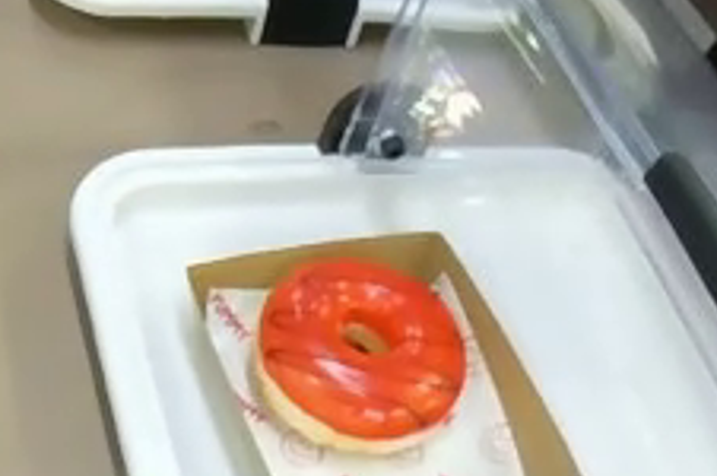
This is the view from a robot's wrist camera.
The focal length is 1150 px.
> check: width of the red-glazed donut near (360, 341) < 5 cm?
no
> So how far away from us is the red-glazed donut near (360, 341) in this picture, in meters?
0.49 m
